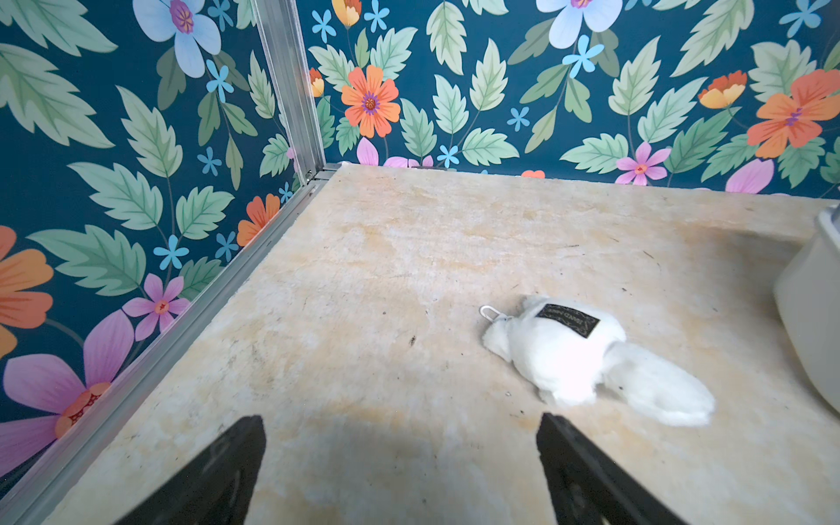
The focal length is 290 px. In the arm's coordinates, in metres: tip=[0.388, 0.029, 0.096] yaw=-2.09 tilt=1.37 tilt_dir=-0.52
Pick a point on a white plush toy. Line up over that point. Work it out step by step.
White plush toy: pixel (582, 358)
Where the gripper would land: (411, 509)
Gap right in the image ≈ 0.095 m
Gap up in the image ≈ 0.051 m
Image right, in the arm's axes = (cos(yaw), sin(yaw)) = (cos(-2.09), sin(-2.09)) = (-0.496, -0.868)
Image up, in the arm's axes = (-sin(yaw), cos(yaw)) = (0.868, -0.496)
Move = gap right * image right + gap up * image up = 0.095 * (-0.496, -0.868) + 0.051 * (0.868, -0.496) = (-0.003, -0.108) m
Goal = tip + move = (0.388, 0.029) + (-0.003, -0.108) = (0.385, -0.079) m
Distance to move = sqrt((-0.003)^2 + (-0.108)^2) = 0.108 m
Lined up before the move (within 0.02 m)? 0.108 >= 0.02, so no
